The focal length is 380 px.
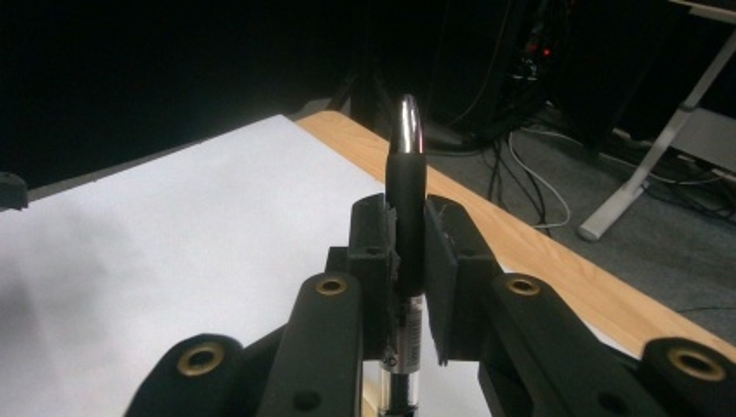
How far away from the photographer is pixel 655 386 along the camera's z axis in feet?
0.177

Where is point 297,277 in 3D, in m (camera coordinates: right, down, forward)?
(-0.063, 0.063, 0.343)

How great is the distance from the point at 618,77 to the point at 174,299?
5.307 ft

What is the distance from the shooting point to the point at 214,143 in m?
0.492

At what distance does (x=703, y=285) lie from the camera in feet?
3.887

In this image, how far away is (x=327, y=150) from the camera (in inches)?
19.56

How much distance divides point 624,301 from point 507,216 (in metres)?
0.145

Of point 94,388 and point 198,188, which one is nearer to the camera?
point 94,388

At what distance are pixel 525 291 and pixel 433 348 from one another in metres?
0.252

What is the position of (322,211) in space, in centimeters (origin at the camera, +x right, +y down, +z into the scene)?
(-4.9, 0.3, 41.0)

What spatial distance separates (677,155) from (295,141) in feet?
6.121

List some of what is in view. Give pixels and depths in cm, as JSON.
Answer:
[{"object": "pen", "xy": [408, 186], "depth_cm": 9.9}]

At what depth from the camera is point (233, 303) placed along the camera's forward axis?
31.8 cm

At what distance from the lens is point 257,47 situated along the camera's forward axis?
786 mm

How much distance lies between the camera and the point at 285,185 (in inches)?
17.28

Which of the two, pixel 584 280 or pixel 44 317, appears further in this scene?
pixel 584 280

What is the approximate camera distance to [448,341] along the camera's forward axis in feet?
0.257

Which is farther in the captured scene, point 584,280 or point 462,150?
point 462,150
